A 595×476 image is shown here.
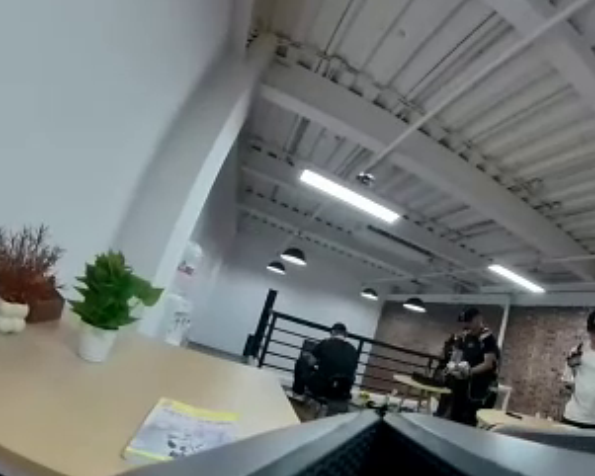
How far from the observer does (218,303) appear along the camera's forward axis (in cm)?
508.8

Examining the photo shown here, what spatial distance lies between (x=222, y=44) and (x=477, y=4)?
163.0 centimetres

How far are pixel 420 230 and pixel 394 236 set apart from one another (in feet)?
1.382

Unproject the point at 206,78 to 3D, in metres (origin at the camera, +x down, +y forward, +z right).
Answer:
(-1.082, 1.965, -0.648)

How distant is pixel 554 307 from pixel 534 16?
452.0 centimetres

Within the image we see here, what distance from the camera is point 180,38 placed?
1.345m

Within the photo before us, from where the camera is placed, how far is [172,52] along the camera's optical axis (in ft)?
4.433

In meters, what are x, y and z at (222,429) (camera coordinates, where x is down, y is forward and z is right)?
(0.395, 0.566, -0.174)

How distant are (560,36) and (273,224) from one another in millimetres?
4684

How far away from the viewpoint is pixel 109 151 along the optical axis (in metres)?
1.255

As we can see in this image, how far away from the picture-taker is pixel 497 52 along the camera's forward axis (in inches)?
60.25

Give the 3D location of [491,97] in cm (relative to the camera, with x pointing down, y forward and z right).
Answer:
(-112.3, 186.9, 141.4)

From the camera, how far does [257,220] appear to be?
5375mm

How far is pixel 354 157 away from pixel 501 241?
8.304 feet

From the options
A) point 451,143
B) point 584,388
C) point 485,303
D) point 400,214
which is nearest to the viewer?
point 584,388

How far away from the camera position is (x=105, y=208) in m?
1.421

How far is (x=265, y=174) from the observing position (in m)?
4.199

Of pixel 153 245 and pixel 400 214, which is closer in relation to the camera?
pixel 153 245

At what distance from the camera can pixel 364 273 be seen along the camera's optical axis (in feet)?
16.407

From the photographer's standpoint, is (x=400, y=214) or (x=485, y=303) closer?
(x=400, y=214)

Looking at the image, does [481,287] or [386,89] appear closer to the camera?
[386,89]

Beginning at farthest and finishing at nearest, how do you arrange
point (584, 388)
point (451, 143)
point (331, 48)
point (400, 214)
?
point (400, 214) → point (451, 143) → point (331, 48) → point (584, 388)

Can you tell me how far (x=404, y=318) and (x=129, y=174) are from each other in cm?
475.3
